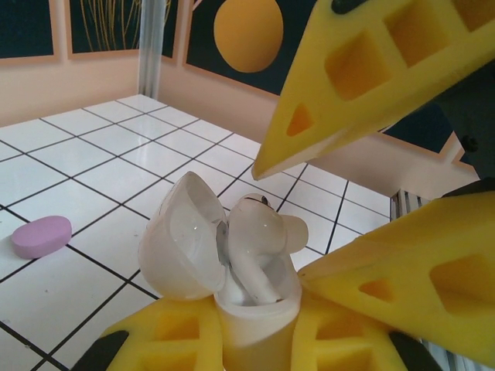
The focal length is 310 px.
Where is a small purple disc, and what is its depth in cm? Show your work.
Position in the image: (40, 237)
Opposite edges: (36, 220), (49, 253)
Size in the image = sqrt((49 - 36)^2 + (253 - 220)^2) = 35 px
True size: about 4.2 cm
Distance from the camera = focal length * true size / size in the image = 310 * 4.2 / 35 = 37.2 cm
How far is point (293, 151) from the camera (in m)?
0.063
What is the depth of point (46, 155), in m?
0.503
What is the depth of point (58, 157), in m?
0.508
